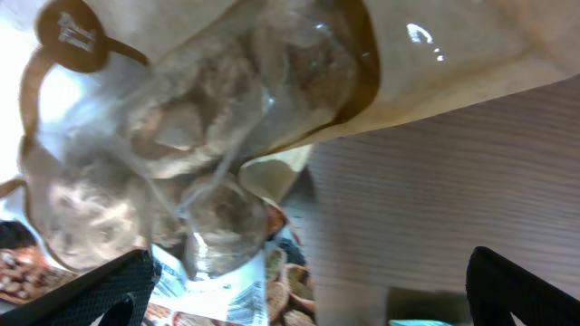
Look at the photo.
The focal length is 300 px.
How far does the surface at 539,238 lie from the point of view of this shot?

168 mm

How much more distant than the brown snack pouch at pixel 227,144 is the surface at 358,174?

45 mm

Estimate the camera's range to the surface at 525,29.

67 mm

